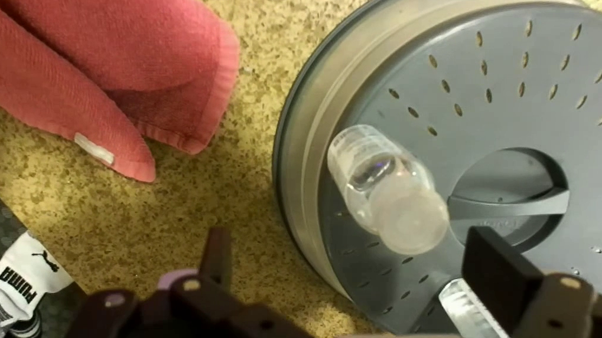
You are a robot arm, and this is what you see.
Operator: Scanning the photo from top to bottom, which of the frosted whitish cap @ 407,206 or the grey disc would you reach first?
Robot: the grey disc
Operator: Which of the image's two halves, left or right, should you print if you want the grey disc out of the print?
Robot: left
Operator: Dragging both straight at the camera, does the frosted whitish cap @ 407,206 reach it before the grey disc?
Robot: yes
Operator: If the camera's far clipping plane were pulled steadily inward, which of the grey disc or the frosted whitish cap @ 407,206 would get clipped first?
Robot: the grey disc
Operator: Sweeping your eyes across the image from right to left, which do you reach first, the frosted whitish cap @ 407,206 or the grey disc?
Robot: the grey disc
